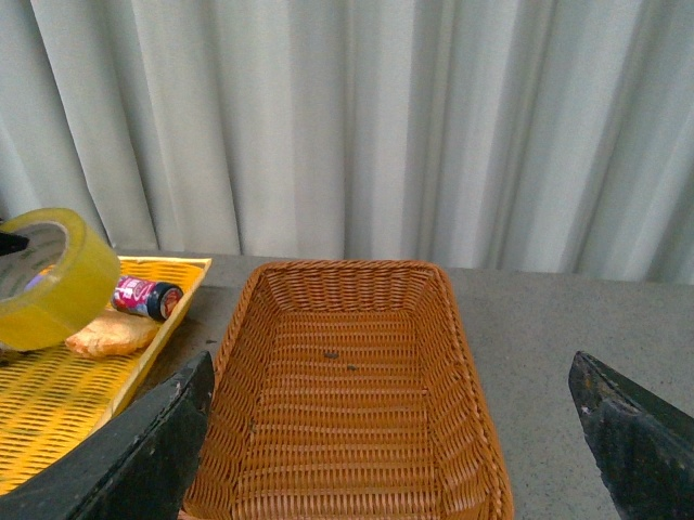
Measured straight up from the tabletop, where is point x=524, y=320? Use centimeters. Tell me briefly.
It's 0.0 centimeters up.
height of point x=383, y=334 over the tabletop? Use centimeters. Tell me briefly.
Its height is 1.6 centimeters.
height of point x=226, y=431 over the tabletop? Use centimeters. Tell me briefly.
It's 3.7 centimeters up.
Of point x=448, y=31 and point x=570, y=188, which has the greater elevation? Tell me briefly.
Point x=448, y=31 is higher.
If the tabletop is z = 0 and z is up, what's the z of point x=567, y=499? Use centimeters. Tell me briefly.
It's 0.0 centimeters up.
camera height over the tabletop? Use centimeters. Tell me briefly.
The camera is at 34.0 centimeters.
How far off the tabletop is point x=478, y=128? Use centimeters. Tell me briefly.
It's 21.7 centimeters up.
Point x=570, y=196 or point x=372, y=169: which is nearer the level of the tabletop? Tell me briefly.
Point x=570, y=196 is lower.
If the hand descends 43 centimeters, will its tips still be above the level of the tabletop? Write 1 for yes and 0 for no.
0
